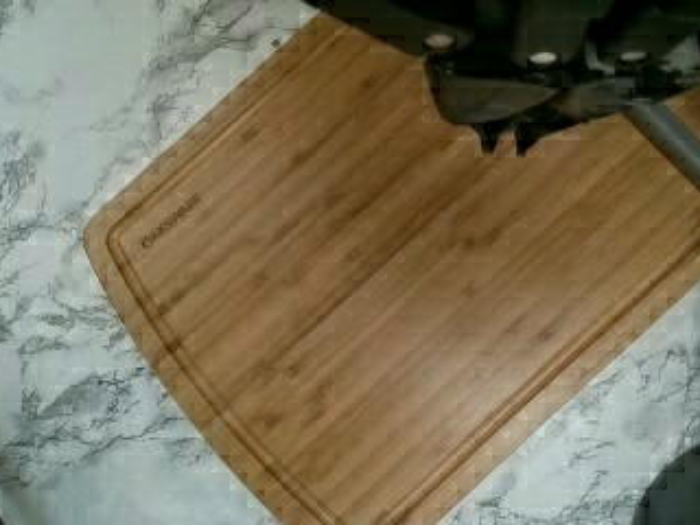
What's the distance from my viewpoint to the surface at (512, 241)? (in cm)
approx. 41.4 cm

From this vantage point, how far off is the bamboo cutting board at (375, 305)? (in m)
approx. 0.423 m

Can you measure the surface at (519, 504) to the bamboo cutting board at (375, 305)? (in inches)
approx. 5.9 in

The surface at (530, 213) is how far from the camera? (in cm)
approx. 41.5 cm

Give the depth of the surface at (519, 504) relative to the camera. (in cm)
approx. 41.0 cm

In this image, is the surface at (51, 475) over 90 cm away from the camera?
no

